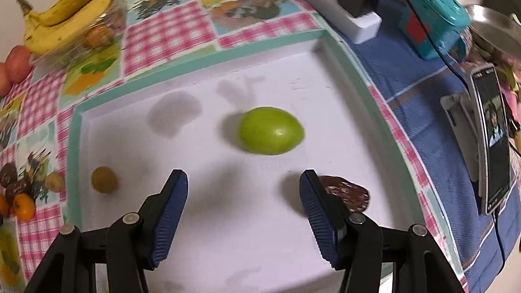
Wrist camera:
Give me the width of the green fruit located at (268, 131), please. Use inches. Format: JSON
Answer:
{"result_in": 2.0}
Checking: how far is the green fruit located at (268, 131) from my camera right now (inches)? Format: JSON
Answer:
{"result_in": 6.5}
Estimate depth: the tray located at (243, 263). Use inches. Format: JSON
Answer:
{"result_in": 6.0}
